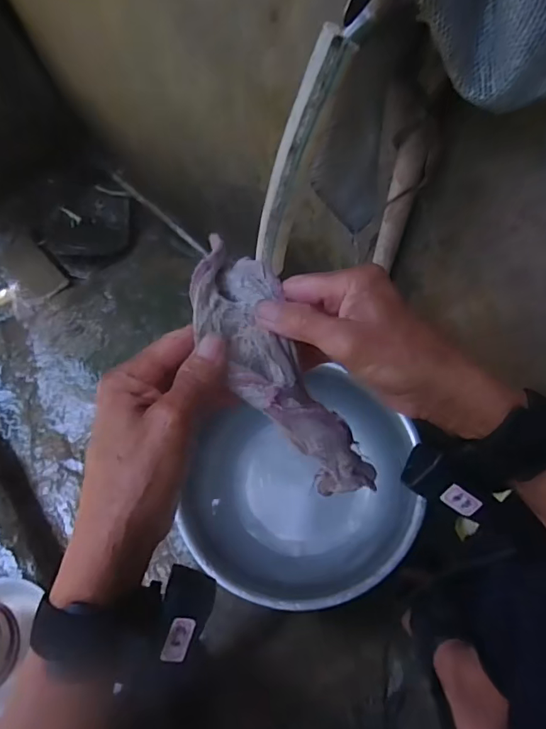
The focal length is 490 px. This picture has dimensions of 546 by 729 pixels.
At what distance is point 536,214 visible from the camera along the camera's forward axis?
40.5 centimetres

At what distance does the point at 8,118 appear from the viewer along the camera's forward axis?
3.662ft

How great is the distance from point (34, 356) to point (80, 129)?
0.567 metres

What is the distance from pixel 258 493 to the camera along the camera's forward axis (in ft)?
2.581

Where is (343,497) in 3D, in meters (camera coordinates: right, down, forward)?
(0.111, 0.210, 0.771)

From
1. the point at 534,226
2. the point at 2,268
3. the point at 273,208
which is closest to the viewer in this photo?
the point at 273,208

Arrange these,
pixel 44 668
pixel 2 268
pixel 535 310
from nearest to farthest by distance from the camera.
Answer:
pixel 44 668, pixel 535 310, pixel 2 268

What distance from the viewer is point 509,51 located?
289mm

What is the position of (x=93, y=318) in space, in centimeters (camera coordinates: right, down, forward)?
(-39.9, -10.1, 108.4)

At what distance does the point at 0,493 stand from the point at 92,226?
671 mm

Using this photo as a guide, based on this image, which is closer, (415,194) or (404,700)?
(415,194)

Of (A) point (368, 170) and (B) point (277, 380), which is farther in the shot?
(A) point (368, 170)

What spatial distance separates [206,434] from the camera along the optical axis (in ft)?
2.544

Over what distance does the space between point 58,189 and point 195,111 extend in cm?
64.0

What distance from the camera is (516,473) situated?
0.296m

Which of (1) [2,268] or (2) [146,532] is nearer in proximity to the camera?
(2) [146,532]

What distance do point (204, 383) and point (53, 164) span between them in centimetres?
114.4

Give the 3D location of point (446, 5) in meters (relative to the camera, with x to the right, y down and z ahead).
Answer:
(0.103, -0.211, 0.288)

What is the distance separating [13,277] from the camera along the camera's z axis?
1.144 metres

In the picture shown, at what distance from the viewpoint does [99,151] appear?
1208mm

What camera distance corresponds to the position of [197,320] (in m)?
0.309

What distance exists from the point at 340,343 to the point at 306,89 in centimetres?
15.7

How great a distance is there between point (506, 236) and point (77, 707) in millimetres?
465
